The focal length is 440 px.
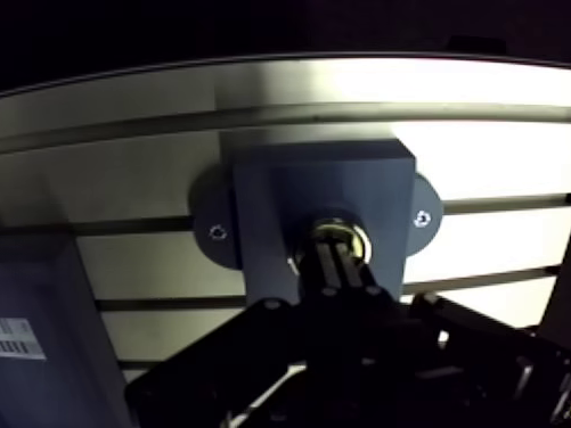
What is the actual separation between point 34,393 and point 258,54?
27.2 cm

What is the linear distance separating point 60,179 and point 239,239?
0.309 feet

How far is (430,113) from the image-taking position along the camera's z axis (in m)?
0.194

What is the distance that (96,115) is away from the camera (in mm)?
179

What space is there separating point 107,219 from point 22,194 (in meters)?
0.049

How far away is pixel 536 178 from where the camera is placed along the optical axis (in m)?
0.207

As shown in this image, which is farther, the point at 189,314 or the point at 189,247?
the point at 189,314

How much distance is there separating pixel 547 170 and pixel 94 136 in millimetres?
232

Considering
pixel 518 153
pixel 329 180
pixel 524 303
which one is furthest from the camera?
pixel 524 303

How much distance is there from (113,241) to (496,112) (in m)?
0.204

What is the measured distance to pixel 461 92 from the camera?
0.184 metres

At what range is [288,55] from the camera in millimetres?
176

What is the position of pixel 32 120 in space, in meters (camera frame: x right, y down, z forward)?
(-0.118, -0.045, 0.177)

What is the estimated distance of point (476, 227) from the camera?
219 millimetres

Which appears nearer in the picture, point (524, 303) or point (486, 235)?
point (486, 235)

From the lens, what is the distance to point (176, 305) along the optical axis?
0.235 meters

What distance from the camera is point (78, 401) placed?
262 millimetres

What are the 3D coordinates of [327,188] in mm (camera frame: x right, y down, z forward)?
(17, -10, 175)

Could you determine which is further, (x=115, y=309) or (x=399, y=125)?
(x=115, y=309)

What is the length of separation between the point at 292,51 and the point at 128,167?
0.297ft

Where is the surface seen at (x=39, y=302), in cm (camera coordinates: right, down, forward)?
(-14.0, 5.1, 21.8)

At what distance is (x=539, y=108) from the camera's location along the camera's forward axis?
0.195m

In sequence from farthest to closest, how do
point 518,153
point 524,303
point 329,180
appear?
point 524,303, point 518,153, point 329,180
